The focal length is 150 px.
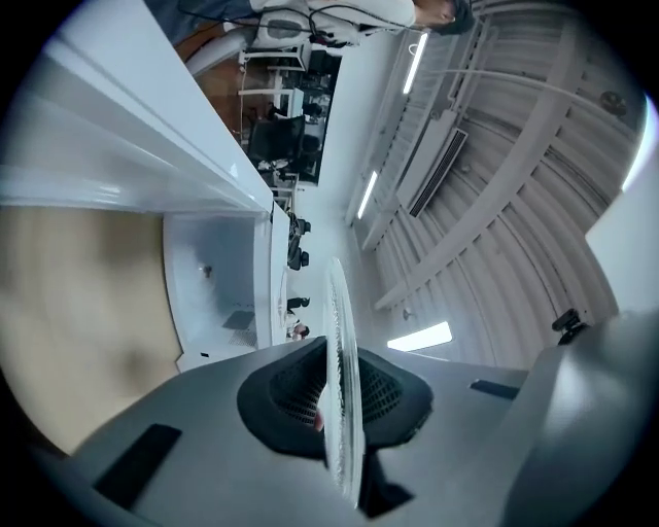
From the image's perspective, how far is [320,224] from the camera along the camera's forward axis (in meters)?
4.48

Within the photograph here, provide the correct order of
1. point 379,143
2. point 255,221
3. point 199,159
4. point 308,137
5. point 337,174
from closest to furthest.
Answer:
point 199,159 → point 255,221 → point 308,137 → point 379,143 → point 337,174

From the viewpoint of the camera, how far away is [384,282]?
3559 mm

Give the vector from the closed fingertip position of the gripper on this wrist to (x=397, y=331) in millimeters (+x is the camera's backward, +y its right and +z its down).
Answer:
(-2767, 1386, 1353)

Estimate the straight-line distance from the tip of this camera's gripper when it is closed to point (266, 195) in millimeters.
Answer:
199

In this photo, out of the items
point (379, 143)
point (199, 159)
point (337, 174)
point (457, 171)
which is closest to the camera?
point (199, 159)

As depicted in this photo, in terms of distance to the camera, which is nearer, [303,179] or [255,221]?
[255,221]

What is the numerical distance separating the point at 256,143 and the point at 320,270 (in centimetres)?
280.5

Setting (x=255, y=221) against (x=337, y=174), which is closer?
(x=255, y=221)

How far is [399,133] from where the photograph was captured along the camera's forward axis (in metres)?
2.83

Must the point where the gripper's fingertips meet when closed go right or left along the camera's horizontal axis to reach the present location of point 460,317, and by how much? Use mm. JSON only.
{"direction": "right", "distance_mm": 1661}

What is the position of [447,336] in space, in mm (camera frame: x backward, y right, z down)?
(-1176, 1103, 685)

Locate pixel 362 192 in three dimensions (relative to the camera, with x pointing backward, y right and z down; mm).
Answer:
(-4005, 915, -1925)

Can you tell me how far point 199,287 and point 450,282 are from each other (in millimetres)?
2493

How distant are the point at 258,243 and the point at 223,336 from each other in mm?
265

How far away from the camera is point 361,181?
3761 mm

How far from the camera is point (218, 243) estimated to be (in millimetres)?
408

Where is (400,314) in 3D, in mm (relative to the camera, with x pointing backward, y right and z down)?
(-2892, 1415, 1034)

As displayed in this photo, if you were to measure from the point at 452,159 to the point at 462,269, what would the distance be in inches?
56.03

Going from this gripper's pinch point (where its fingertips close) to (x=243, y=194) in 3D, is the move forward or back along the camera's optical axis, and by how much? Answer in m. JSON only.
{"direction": "forward", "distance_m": 0.030}

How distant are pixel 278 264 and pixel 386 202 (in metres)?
3.25

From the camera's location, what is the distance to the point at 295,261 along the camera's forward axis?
310.8 centimetres

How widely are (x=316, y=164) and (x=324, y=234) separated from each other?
1.98m

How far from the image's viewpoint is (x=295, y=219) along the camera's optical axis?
8.183 ft

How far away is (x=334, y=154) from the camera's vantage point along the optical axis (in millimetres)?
3621

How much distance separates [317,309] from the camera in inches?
122.88
